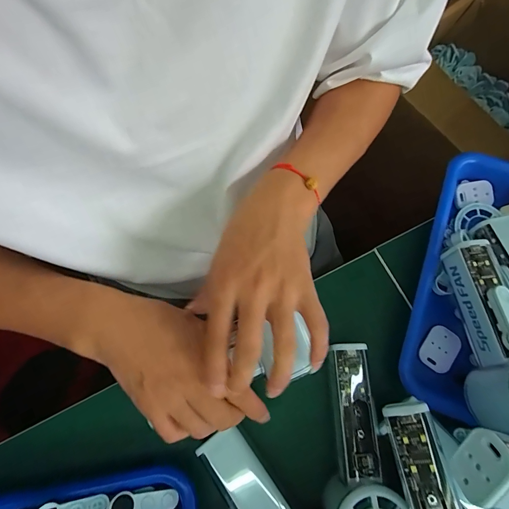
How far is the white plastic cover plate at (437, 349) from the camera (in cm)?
29.0
